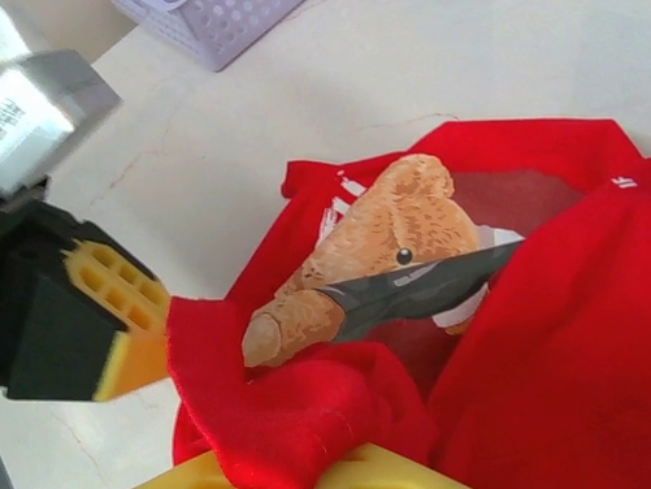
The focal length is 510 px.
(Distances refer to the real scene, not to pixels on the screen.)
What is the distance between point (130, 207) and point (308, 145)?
0.165 metres

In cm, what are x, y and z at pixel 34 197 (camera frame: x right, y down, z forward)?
(-12.7, -2.1, 21.6)

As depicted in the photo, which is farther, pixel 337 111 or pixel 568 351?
pixel 337 111

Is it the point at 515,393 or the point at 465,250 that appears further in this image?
the point at 465,250

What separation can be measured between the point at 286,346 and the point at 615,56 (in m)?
0.320

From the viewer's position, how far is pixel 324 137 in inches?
16.58

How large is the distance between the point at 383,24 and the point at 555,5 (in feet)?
0.462

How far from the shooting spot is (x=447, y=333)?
260 mm

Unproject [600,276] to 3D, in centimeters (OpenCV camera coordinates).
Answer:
(13.3, 1.6, 25.3)

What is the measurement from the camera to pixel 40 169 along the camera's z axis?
0.536 ft

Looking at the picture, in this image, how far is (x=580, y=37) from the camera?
40.0 cm

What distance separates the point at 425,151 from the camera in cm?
33.3

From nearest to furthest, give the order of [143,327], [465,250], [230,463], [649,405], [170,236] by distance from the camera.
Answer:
[230,463] < [143,327] < [649,405] < [465,250] < [170,236]

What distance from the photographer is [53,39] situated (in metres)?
0.603

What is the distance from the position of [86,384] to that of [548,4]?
17.28 inches

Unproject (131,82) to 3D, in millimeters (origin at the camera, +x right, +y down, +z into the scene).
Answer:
(-208, -174, 545)

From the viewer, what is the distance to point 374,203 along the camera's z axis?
1.059 ft

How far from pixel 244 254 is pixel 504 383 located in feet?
0.673

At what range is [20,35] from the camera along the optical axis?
0.499ft

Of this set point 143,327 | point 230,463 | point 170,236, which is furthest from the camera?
point 170,236

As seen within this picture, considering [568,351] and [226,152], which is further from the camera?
[226,152]

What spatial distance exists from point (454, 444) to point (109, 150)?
41.7 centimetres

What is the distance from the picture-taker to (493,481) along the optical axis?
23.4 centimetres
